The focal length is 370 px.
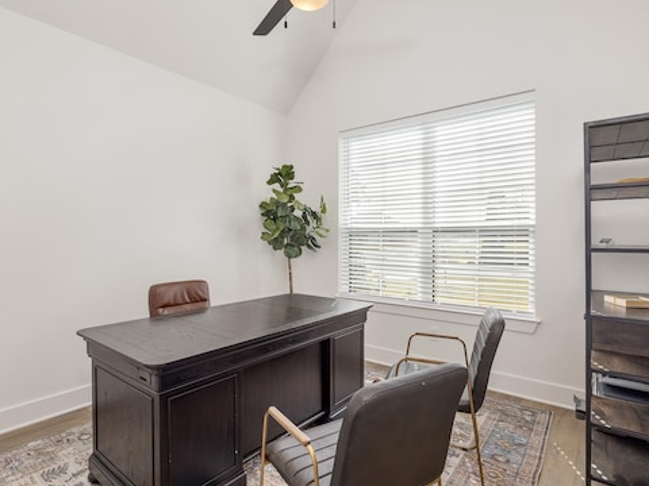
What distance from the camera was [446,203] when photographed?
362 cm

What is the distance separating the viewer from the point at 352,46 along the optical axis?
4.13 metres

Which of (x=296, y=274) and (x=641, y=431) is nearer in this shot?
(x=641, y=431)

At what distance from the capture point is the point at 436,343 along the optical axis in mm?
3621

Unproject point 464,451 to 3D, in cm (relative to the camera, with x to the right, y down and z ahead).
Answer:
(86, 130, 239)

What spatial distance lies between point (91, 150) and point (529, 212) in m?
3.63

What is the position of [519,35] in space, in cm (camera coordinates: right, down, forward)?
(158, -169, 315)

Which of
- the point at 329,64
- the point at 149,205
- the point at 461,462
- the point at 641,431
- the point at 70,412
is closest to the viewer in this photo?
the point at 641,431

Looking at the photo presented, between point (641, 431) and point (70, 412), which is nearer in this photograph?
point (641, 431)

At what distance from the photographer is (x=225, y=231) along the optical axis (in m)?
4.06

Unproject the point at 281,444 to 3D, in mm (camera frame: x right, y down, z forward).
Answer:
(-179, 828, 1531)

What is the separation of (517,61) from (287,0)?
1996mm

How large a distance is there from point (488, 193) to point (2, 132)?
3795 mm

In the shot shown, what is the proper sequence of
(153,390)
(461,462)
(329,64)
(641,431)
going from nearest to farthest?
(153,390) → (641,431) → (461,462) → (329,64)

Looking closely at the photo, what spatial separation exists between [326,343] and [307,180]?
8.26 ft

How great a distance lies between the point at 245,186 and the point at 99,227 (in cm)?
169

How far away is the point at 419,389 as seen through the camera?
4.07ft

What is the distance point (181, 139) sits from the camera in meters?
3.60

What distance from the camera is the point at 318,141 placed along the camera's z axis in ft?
14.6

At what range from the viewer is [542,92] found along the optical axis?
3063mm

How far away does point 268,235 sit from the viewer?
13.5ft

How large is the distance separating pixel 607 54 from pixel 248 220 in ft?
11.4
